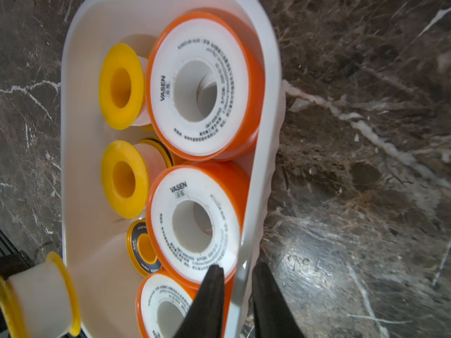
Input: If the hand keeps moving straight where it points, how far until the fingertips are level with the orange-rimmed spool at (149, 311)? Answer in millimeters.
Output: ~21 mm
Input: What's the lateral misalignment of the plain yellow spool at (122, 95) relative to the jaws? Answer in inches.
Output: Left: 3.6 in
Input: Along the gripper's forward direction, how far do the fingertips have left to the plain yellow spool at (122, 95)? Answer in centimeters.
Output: ~9.4 cm
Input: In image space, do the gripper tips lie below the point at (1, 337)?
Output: No
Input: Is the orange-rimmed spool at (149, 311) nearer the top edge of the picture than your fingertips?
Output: No
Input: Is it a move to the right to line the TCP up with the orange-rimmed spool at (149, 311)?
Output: No
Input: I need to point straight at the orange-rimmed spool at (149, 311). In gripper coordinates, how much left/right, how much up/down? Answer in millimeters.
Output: Left: 66 mm, down: 72 mm
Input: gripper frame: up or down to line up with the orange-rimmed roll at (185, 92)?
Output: Up
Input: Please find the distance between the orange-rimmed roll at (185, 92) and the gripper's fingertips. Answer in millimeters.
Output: ~98 mm
